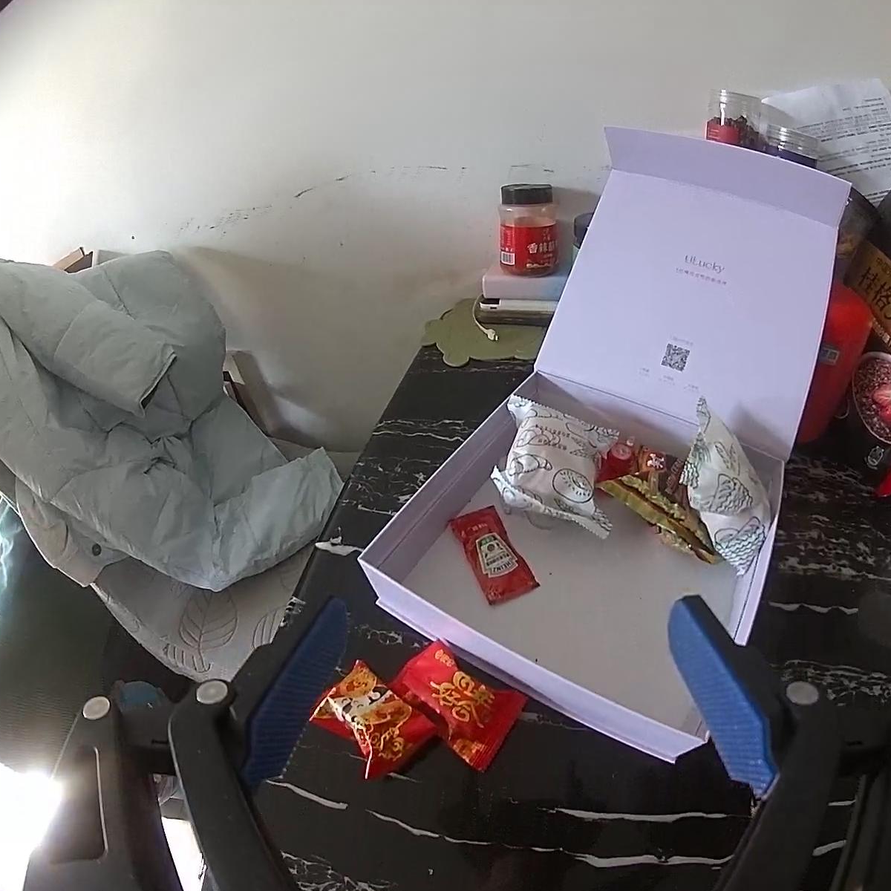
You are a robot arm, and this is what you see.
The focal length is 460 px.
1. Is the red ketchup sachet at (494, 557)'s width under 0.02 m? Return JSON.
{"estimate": false}
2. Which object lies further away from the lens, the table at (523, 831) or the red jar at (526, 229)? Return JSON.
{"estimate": "red jar"}
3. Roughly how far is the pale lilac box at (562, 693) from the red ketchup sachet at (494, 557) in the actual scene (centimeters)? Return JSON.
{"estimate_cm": 11.5}
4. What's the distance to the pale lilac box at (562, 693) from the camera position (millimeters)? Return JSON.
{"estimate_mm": 224}
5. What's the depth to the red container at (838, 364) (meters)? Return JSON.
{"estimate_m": 0.318}
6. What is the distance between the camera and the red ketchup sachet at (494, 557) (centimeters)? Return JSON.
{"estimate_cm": 31.5}
